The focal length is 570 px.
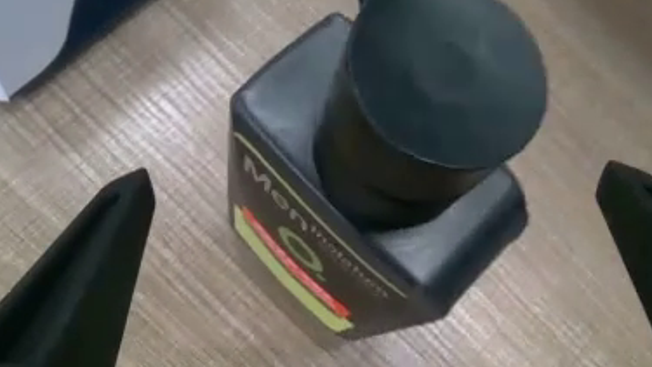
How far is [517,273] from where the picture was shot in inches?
9.10

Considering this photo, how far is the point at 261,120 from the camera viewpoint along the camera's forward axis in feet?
0.38

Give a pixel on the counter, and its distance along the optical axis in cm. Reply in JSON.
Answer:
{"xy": [609, 7], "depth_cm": 27.5}

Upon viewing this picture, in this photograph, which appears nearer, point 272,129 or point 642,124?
point 272,129

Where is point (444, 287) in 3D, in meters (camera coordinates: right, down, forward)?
(0.024, 0.021, 0.115)

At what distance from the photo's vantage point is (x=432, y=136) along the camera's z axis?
0.281ft

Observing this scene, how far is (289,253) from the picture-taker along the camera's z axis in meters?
0.16

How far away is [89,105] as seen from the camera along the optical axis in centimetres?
21.6

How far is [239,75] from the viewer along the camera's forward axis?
0.765 feet

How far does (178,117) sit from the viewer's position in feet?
0.73

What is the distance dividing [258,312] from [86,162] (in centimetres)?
8.4

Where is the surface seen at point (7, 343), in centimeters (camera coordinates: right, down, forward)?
(-4.5, 2.2, 7.8)

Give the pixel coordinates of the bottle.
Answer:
(381, 164)

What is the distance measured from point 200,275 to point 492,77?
14.7 cm

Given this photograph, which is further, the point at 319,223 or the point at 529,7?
the point at 529,7

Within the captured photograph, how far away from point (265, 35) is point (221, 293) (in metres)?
0.11

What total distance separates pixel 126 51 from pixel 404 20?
6.51 inches

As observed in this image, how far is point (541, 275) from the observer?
9.15 inches

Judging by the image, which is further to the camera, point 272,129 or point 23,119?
point 23,119
